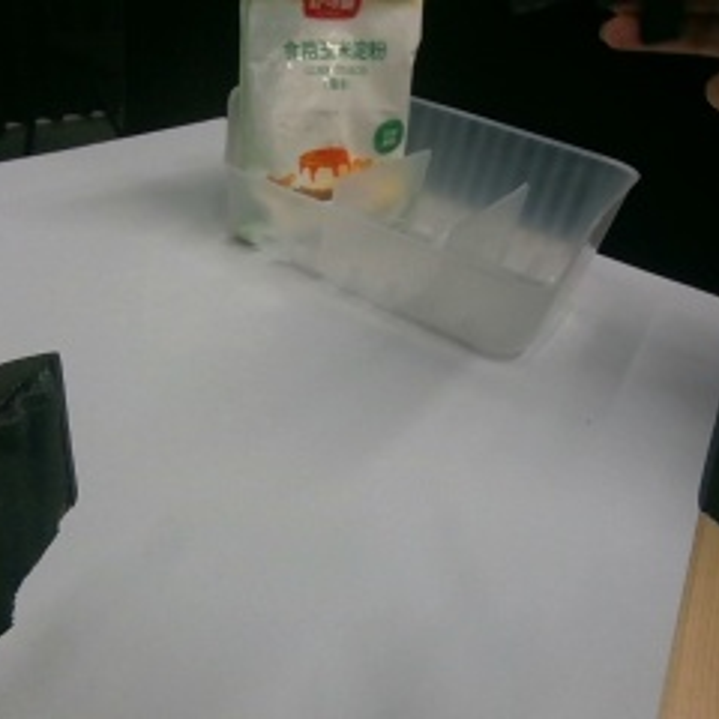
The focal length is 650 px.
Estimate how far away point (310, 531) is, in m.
0.244
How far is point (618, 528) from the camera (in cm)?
27.1
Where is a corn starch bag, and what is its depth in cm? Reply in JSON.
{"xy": [328, 49], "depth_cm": 39.7}
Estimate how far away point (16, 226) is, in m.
0.406
